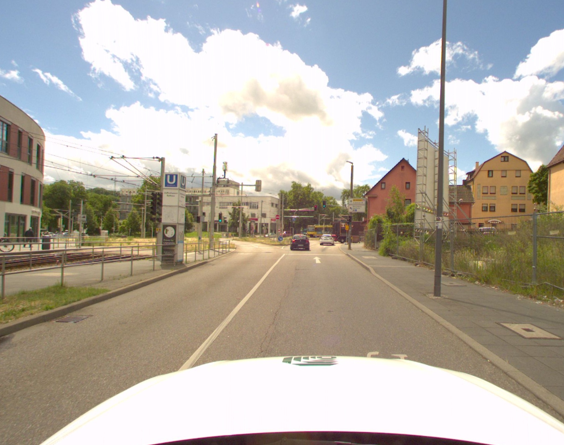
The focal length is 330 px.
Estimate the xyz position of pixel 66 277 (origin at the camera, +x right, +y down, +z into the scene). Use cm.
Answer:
(-625, 160, 1016)

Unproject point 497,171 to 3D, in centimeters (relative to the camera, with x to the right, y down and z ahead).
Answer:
(3882, -907, 5691)

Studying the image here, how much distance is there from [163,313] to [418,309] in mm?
4909

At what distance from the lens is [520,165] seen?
55.7 m

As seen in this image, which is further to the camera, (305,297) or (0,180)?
(0,180)

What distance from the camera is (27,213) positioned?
3510cm

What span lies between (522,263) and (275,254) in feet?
52.9

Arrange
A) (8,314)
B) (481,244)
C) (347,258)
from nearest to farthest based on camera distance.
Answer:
(8,314) < (481,244) < (347,258)

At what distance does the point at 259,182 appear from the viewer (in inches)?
1179

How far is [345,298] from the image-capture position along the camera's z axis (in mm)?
7406

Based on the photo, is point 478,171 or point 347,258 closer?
point 347,258

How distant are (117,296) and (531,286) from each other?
9919 millimetres

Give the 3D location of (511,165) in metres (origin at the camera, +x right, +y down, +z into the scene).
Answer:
(40.91, -10.06, 56.20)

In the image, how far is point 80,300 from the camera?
7092 millimetres

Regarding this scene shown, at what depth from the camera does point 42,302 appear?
6.82m

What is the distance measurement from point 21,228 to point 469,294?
40.0 m

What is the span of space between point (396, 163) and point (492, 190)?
27798 mm

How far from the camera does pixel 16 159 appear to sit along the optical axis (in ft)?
105

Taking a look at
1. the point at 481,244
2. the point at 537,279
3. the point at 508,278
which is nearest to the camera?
the point at 537,279

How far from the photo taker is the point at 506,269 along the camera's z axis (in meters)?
9.08

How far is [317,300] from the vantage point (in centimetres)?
736

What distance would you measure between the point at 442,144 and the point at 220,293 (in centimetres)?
654

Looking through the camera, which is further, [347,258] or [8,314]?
[347,258]
